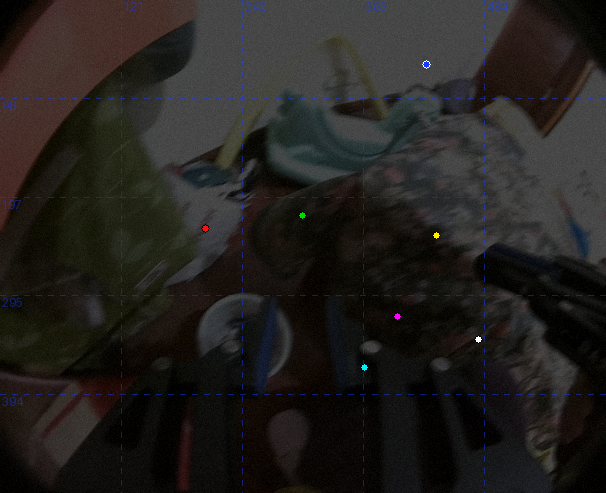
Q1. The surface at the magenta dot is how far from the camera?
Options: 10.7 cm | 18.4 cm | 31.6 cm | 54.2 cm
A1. 31.6 cm

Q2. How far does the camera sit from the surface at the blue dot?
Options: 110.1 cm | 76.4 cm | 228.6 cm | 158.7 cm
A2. 110.1 cm

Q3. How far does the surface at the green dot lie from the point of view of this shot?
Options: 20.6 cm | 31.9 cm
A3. 31.9 cm

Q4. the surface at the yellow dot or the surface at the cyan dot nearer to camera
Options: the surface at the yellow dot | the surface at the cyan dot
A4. the surface at the cyan dot

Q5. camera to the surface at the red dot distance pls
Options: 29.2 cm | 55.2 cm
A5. 55.2 cm

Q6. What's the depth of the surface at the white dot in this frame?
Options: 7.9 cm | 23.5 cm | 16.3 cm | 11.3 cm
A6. 23.5 cm

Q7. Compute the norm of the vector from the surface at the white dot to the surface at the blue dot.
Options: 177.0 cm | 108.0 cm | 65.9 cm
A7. 177.0 cm

